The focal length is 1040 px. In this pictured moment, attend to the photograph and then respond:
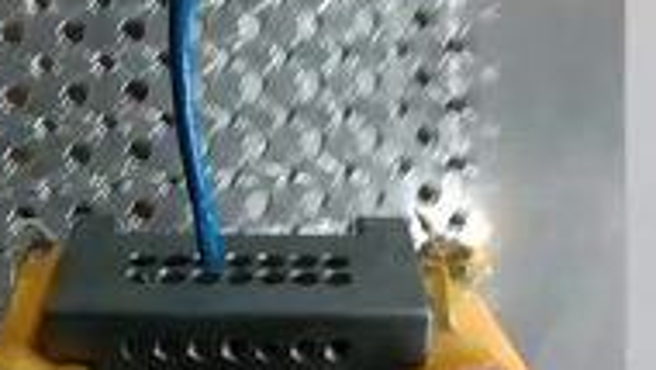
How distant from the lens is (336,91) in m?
0.38

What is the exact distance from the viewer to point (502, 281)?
394 millimetres

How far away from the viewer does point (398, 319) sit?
4.63 inches

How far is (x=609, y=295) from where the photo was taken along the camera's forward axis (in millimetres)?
402

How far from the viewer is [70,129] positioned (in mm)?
359

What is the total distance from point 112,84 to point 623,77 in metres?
0.19

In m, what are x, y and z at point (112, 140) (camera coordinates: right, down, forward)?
(-0.076, -0.016, 0.362)

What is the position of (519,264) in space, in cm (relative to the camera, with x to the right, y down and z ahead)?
(7.1, 3.0, 39.5)

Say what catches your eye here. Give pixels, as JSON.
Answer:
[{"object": "dark connector", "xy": [226, 292]}, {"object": "blue cable", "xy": [184, 57]}]

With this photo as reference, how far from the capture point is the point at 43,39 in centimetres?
35.5

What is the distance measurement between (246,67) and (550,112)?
4.50 inches

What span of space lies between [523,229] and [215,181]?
11.6cm

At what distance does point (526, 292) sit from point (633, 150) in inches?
3.54

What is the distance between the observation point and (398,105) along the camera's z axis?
381 mm

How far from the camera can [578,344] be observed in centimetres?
40.1
